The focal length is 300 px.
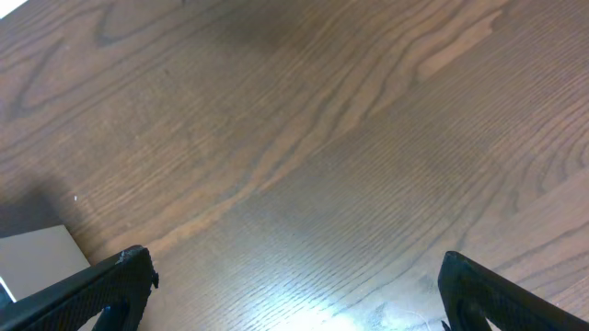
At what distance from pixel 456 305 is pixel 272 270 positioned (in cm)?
27.6

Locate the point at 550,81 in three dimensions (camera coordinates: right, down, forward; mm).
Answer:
(291, -93, 332)

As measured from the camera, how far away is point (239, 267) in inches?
13.41

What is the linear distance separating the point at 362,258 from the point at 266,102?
208 millimetres

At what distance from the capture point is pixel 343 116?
1.113 ft

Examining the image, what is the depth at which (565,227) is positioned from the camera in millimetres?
329

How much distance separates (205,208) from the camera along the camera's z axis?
1.127 feet

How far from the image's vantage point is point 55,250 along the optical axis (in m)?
0.315

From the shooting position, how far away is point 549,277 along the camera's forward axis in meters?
0.328

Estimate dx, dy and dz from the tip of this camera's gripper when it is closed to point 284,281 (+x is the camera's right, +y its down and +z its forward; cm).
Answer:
(-0.8, 9.9, 24.4)

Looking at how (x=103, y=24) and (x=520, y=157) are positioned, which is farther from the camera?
(x=103, y=24)

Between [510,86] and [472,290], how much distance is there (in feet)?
1.137

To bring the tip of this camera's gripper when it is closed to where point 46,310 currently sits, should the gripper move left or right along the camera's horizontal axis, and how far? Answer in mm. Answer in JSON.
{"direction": "left", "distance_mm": 50}

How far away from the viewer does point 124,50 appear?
0.351 meters

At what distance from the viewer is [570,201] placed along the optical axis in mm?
329

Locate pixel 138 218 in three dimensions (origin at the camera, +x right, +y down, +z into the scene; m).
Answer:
(-0.179, 0.063, 0.346)

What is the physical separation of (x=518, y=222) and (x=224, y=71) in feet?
1.228

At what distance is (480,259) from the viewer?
33.1 centimetres

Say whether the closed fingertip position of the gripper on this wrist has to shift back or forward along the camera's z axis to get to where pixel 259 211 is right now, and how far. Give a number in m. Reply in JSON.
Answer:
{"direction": "forward", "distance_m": 0.246}

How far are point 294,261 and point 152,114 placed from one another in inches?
9.35

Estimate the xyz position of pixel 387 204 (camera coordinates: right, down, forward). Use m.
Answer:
(0.108, 0.045, 0.336)

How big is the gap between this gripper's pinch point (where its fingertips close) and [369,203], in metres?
0.257

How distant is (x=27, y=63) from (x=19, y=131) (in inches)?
3.25
